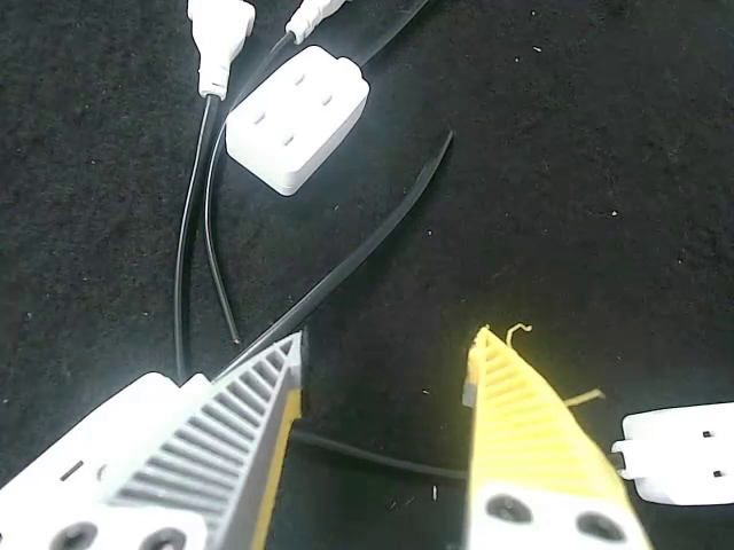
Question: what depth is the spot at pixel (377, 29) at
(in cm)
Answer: Approximately 21.8 cm.

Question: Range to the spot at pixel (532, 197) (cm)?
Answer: Close to 20.2 cm.

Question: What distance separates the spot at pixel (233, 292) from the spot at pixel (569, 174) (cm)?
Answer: Close to 13.9 cm.

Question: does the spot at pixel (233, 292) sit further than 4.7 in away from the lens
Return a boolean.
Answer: true

